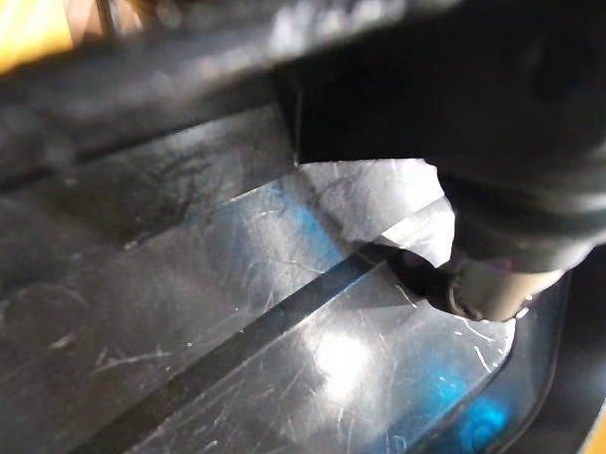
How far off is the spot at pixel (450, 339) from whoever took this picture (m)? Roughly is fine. About 0.10 m from the camera.
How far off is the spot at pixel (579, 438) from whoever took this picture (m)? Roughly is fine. About 0.12 m from the camera.
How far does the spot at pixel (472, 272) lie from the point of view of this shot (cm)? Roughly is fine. The depth is 7 cm.
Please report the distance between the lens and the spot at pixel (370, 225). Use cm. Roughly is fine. The camera is 8 cm from the spot at pixel (370, 225).
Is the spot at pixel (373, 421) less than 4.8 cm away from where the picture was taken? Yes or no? No.
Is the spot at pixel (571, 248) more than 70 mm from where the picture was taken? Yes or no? No.
